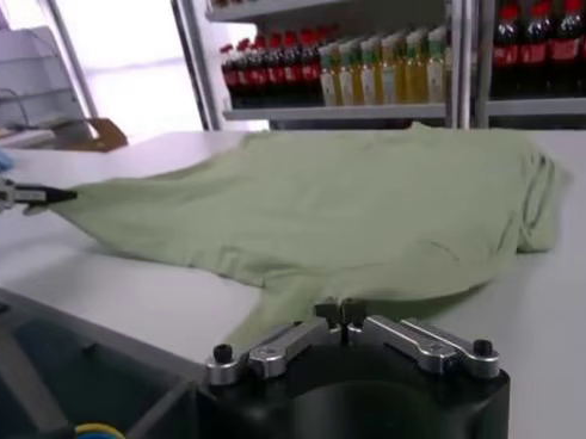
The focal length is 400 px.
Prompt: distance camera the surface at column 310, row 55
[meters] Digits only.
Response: 1.342

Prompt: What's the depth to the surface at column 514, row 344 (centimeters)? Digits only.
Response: 26.6

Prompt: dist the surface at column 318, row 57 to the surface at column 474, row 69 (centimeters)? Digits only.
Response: 54.3

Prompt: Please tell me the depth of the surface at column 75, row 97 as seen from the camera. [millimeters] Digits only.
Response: 3122

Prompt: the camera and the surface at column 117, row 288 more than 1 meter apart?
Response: no

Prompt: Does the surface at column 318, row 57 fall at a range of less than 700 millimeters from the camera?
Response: no

